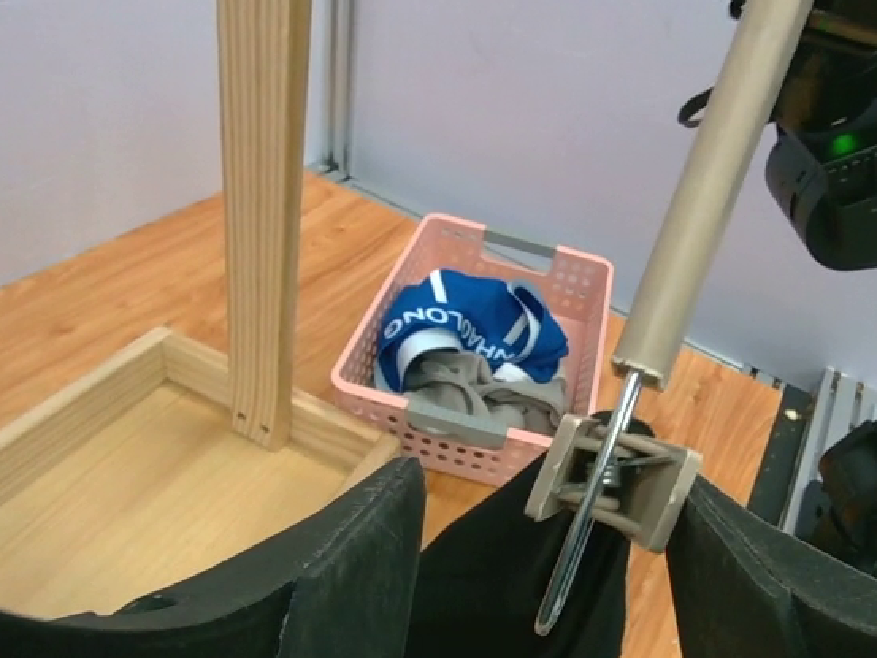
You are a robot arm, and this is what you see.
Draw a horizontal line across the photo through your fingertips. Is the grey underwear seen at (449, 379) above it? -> yes
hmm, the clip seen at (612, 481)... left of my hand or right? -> right
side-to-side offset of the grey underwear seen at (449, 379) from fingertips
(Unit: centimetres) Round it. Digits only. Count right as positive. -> -8
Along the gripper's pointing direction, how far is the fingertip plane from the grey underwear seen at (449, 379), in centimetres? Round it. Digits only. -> 30
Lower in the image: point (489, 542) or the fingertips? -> point (489, 542)
